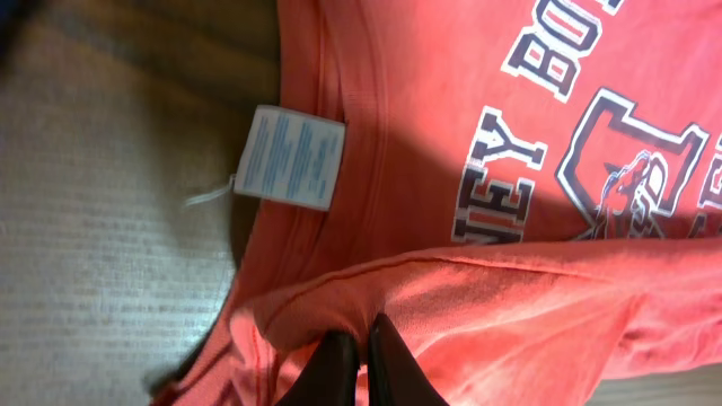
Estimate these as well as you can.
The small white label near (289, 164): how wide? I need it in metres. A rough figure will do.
0.03 m
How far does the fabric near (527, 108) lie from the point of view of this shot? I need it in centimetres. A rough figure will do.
17 cm
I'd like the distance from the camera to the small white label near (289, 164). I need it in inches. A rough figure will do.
5 in
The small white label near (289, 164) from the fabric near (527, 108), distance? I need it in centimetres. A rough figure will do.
11 cm
